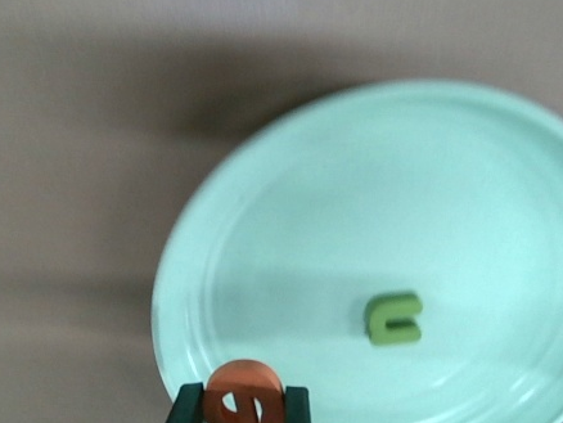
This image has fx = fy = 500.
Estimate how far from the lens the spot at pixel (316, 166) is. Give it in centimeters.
Approximately 19.6 cm.
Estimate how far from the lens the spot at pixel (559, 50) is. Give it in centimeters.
Approximately 19.1 cm.
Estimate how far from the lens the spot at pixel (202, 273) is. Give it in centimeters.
Approximately 20.2 cm.
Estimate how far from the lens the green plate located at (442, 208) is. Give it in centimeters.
Approximately 20.7 cm.
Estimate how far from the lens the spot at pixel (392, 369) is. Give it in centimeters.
Approximately 23.4 cm.
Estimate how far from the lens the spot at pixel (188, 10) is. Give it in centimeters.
Approximately 18.0 cm.
